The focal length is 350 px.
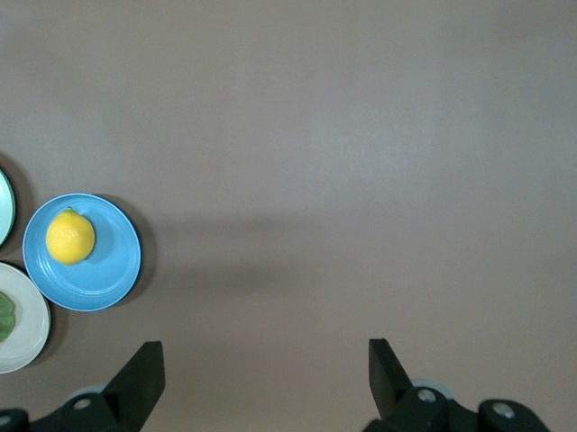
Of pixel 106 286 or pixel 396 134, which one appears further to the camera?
pixel 106 286

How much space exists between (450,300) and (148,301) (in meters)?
0.512

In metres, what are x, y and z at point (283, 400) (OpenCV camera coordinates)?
(-0.013, 0.322, 0.610)

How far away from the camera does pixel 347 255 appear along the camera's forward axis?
57.7cm

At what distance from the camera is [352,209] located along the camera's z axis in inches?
22.37

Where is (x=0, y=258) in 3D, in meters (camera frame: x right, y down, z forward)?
(-0.505, 0.072, 0.601)

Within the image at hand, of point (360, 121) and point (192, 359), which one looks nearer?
point (360, 121)

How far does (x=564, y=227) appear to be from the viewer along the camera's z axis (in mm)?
557

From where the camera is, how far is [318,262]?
58.0cm

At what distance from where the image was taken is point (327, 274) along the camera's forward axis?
58.2 centimetres

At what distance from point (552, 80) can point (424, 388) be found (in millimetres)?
618

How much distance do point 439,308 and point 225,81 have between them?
511 mm

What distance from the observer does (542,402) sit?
23.24 inches

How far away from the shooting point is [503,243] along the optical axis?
0.564 m

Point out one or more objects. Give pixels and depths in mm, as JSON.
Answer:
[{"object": "lemon", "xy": [71, 238], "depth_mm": 533}]

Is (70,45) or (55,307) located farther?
(55,307)

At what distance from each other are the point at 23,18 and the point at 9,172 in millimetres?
249

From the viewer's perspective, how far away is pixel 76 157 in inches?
22.71
